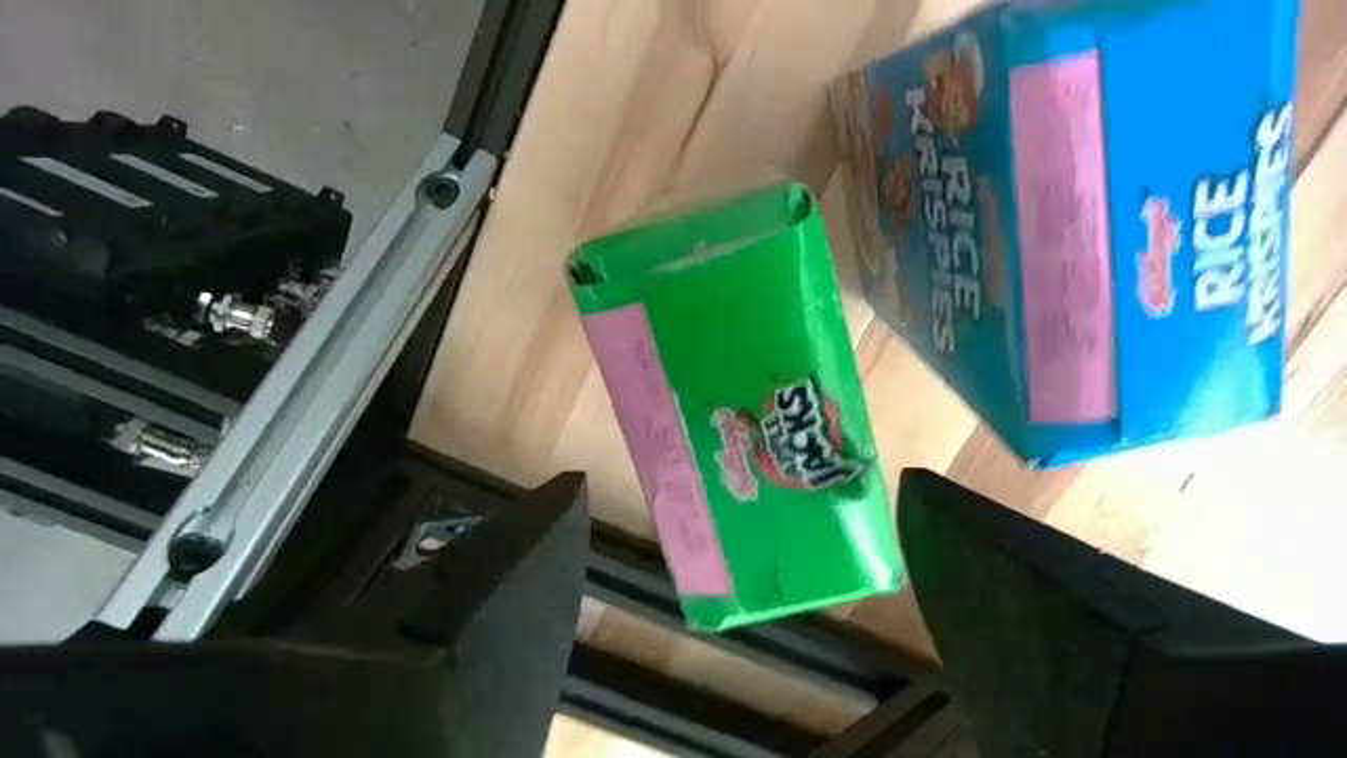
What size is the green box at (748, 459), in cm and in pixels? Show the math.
Actual size ~ 7.5 cm
Edge pixels: (686, 210), (787, 615)
Size in the image = sqrt((787 - 686)**2 + (615 - 210)**2) = 417 px
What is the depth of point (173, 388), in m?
0.23
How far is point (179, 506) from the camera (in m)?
0.16
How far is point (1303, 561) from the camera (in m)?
0.26
